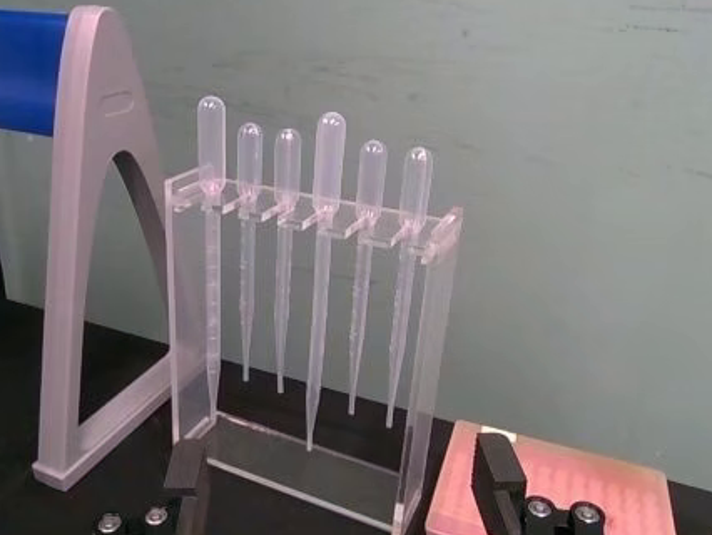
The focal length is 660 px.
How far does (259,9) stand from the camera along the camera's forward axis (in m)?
0.712

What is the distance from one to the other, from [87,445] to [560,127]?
518 millimetres

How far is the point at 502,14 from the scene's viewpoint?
0.638 metres

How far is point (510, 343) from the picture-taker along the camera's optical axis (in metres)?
0.782

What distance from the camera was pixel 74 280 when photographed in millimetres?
355

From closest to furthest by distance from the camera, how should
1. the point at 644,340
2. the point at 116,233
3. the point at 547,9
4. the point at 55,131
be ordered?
the point at 55,131 → the point at 547,9 → the point at 644,340 → the point at 116,233

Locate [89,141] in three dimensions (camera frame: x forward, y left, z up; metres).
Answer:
(0.344, 0.145, 0.069)

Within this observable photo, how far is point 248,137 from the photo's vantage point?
33.8 cm

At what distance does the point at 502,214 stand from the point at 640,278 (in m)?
0.153

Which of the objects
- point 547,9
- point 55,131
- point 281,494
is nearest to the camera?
point 55,131

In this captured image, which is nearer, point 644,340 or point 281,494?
point 281,494

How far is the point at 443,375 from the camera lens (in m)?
0.829

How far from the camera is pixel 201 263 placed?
373 mm

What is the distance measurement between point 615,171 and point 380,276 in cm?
28.3

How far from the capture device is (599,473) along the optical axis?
0.368m

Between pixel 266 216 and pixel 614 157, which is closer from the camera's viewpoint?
pixel 266 216

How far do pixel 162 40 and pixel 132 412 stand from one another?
19.46 inches

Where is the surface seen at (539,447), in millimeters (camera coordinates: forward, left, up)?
(388, -103, -102)

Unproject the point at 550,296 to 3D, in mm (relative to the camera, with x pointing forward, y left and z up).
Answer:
(743, -210, -31)

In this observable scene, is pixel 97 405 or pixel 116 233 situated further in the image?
pixel 116 233

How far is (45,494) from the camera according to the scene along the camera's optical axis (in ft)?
1.281

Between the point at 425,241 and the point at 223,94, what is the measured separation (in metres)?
0.523

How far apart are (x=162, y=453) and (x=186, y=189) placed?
18.6 centimetres
